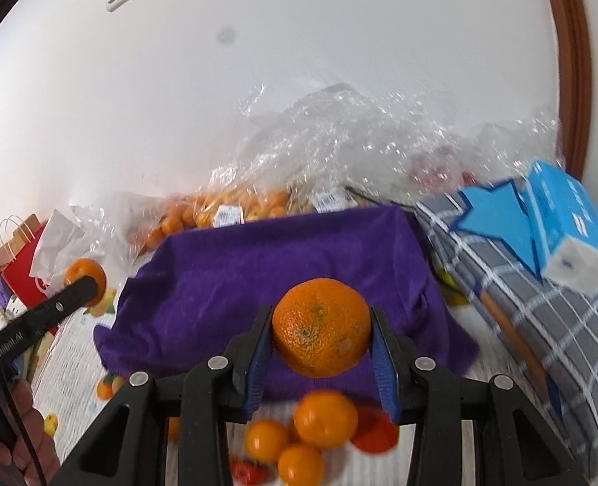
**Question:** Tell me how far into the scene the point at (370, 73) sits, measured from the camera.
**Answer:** Approx. 34.9 cm.

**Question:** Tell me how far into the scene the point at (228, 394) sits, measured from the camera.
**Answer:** Approx. 6.8 cm.

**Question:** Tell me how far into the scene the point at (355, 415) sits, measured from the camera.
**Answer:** Approx. 14.9 cm.

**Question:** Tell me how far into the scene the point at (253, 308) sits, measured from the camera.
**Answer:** Approx. 27.6 cm.

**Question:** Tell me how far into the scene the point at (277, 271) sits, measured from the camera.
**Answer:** Approx. 31.4 cm.

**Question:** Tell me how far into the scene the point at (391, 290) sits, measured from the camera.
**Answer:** Approx. 24.9 cm.

